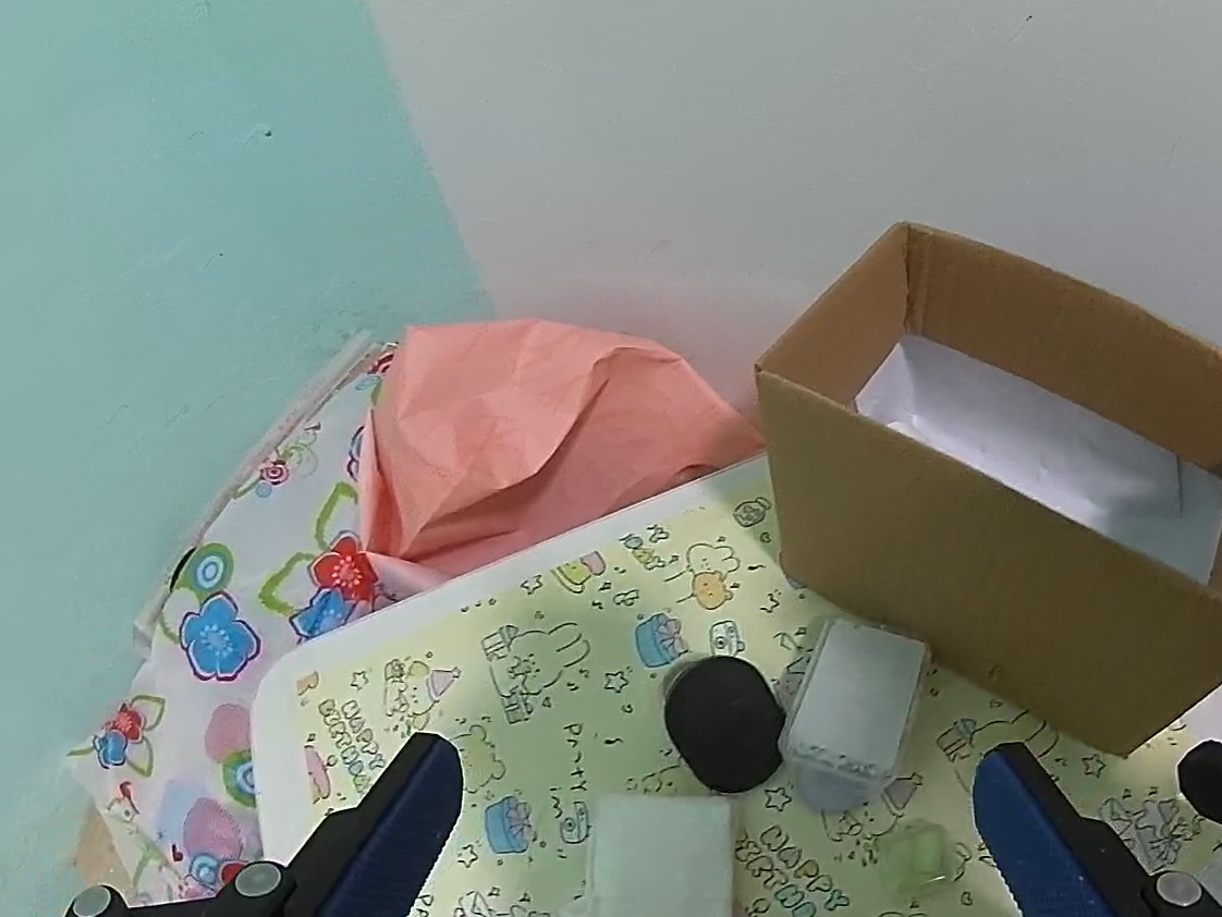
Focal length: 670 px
If the black oval disc at (x=721, y=726) rolls and bumps the small green blob at (x=918, y=855), does the small green blob at (x=918, y=855) get pushed right or left as the camera sees it? Answer: right
In image coordinates where x increases rightward, what sign, positive or negative, does the horizontal displacement from the black oval disc at (x=721, y=726) to the small green blob at (x=918, y=855) have? Answer: positive
